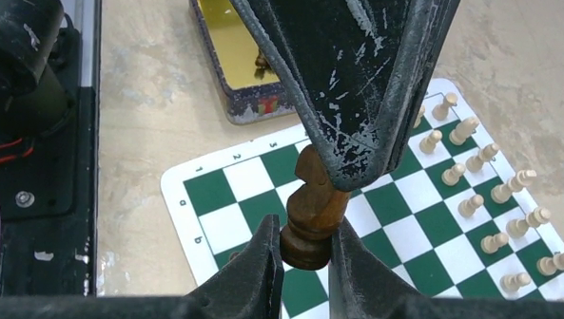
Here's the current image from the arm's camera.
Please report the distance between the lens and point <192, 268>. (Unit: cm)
34.4
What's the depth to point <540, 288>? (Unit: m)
0.362
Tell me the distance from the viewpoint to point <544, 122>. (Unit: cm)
45.6
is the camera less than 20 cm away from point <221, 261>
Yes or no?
No.
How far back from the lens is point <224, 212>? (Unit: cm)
37.0
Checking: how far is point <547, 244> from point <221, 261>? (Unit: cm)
31.4
